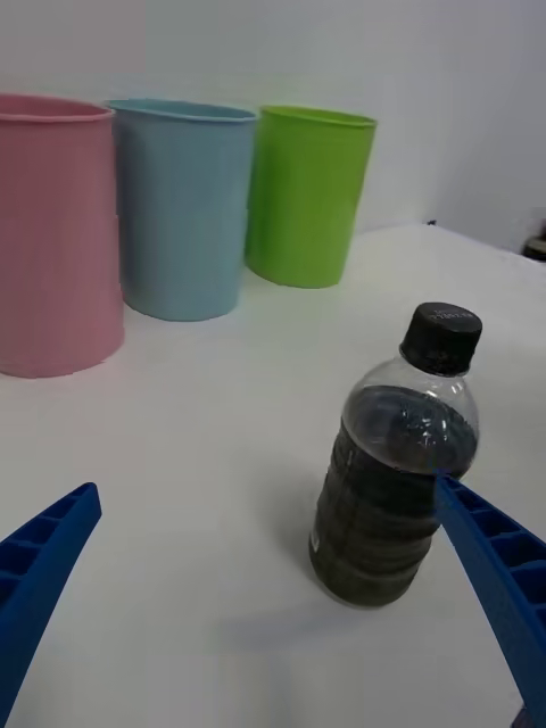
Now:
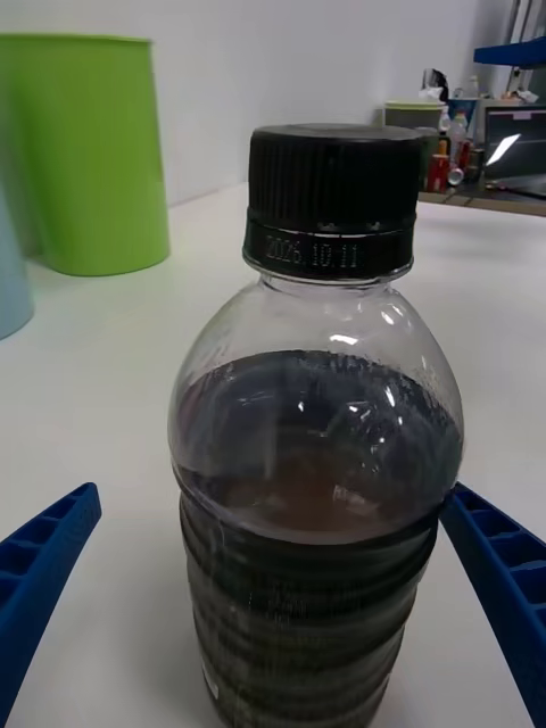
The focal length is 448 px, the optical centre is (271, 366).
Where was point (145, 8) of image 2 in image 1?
[380, 79]
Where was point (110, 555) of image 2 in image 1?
[268, 471]
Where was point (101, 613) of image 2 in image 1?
[259, 497]
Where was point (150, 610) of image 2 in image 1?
[286, 505]
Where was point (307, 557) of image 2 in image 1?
[388, 474]
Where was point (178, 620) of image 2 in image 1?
[299, 516]
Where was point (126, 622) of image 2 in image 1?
[272, 506]
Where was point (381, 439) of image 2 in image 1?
[432, 437]
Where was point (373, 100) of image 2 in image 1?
out of view
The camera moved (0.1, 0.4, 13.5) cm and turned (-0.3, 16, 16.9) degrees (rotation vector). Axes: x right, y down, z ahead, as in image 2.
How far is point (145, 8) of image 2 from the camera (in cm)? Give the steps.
In image 1: (380, 79)
Lens distortion: small
Without the rotation = (380, 79) rotated by (0.3, -16, -16.9) degrees = (167, 75)
Disparity in y = 75 − 8 = 67 px
Pixels from centre = 75 − 366 = -291 px
Depth = (focal length × move down − pixels from centre × move ahead) ÷ disparity = (448 × 0.4 − (-291) × 13.5) ÷ 67 = (179.2 − (-3928.5)) ÷ 67 = 4107.7 ÷ 67 = 61.3 cm
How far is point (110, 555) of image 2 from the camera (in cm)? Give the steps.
In image 1: (268, 471)
Lens distortion: small
Without the rotation = (268, 471) rotated by (0.3, -16, -16.9) degrees = (173, 487)
Disparity in y = 487 − 555 = -68 px
Pixels from centre = 487 − 366 = 121 px
Depth = (focal length × move down − pixels from centre × move ahead) ÷ disparity = (448 × 0.4 − 121 × 13.5) ÷ (-68) = (179.2 − 1633.5) ÷ (-68) = -1454.3 ÷ (-68) = 21.4 cm
